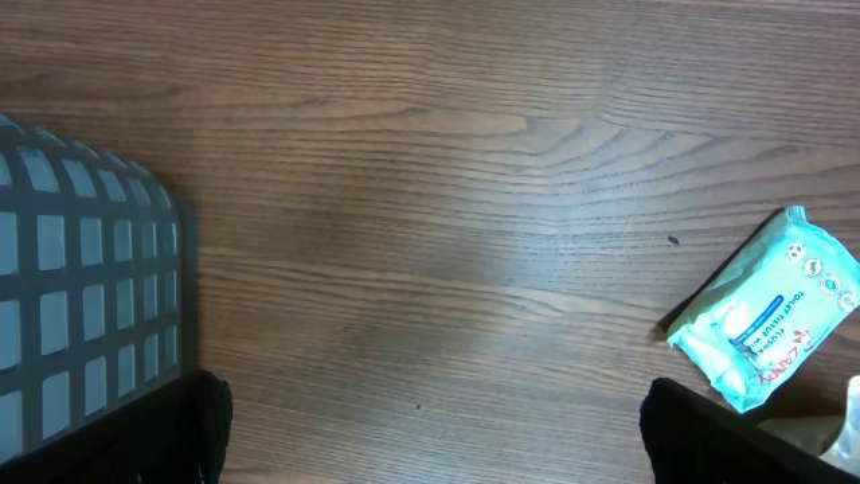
- the crinkly green-and-blue plastic packet seen at <762, 315> from gripper fingertips: 28 centimeters
- TCP lateral offset to the grey grid basket seen at <90, 230>: left 17 centimeters
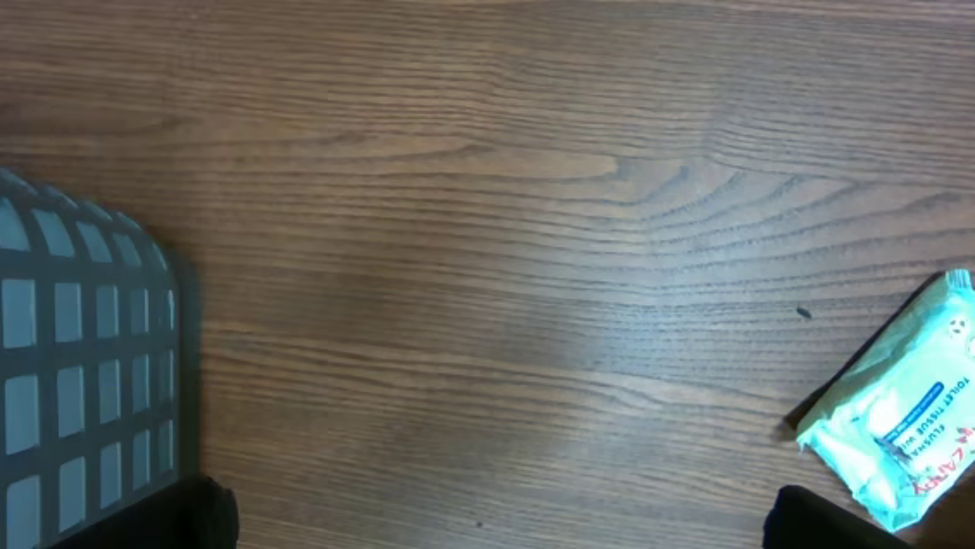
- the grey grid basket seen at <62, 321> from gripper fingertips: 21 centimeters
- TCP lateral offset to the crinkly green-and-blue plastic packet seen at <920, 404>: right 22 centimeters
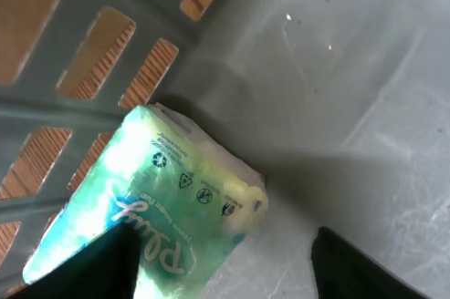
- the crinkly green-and-blue plastic packet seen at <166, 183> from gripper fingertips: 3 centimeters
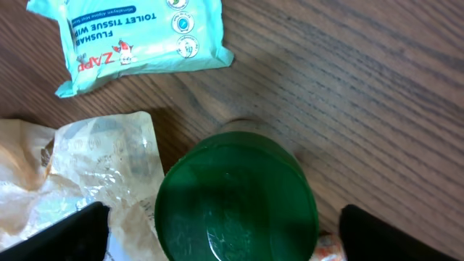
- the crinkly green-and-blue plastic packet seen at <127, 37> from gripper fingertips: 12 centimeters
